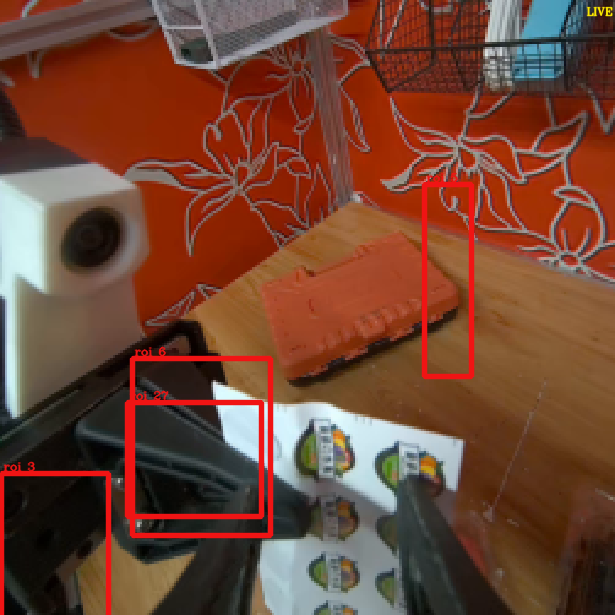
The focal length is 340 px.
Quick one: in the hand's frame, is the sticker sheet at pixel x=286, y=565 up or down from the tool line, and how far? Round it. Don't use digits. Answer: Down: four centimetres
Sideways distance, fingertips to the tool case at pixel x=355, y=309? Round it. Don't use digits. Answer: Right: three centimetres
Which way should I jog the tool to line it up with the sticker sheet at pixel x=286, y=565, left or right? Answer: Left
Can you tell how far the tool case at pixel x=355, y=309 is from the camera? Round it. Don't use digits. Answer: Forty-nine centimetres
